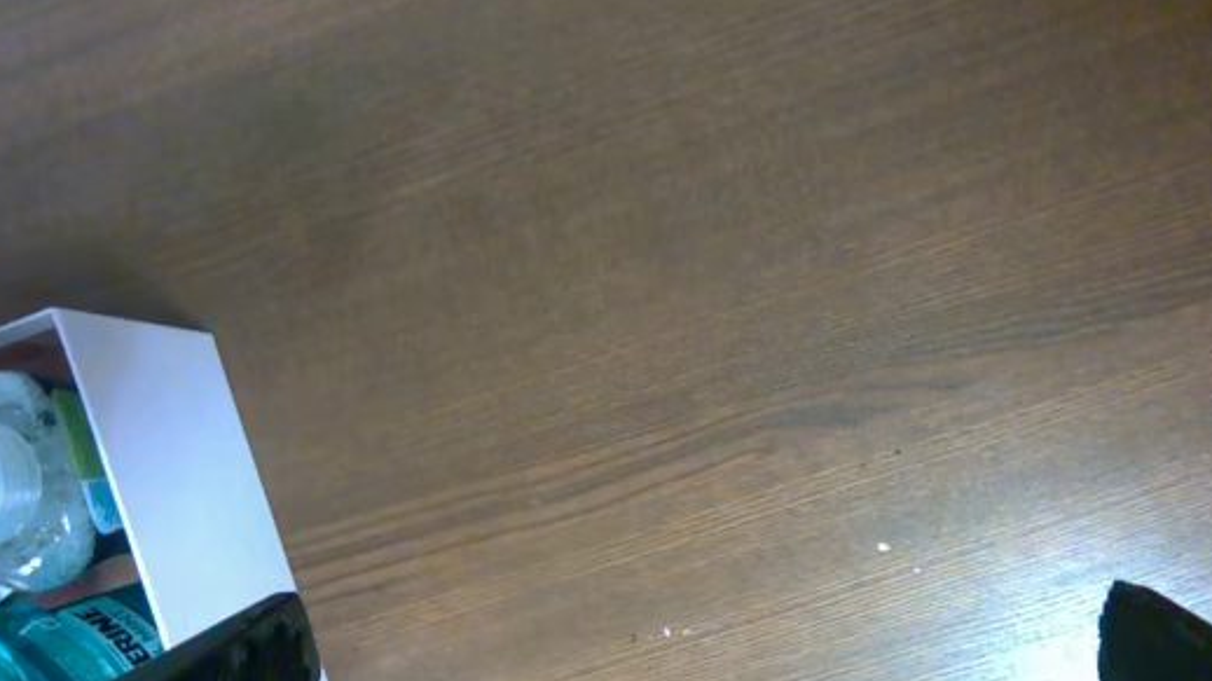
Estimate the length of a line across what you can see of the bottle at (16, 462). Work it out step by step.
True span ~ 7.7 cm
Edge pixels: (16, 373), (16, 588)
Span in pixels = 588 - 373 = 215 px
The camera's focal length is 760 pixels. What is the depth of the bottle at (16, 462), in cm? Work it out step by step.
Depth = focal length * true span / span in pixels = 760 * 7.7 / 215 = 27.2 cm
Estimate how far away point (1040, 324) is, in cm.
36.0
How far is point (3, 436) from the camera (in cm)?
26.2
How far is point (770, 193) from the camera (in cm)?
37.1
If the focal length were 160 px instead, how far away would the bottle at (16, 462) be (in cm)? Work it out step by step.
Depth = focal length * true span / span in pixels = 160 * 7.7 / 215 = 5.7 cm
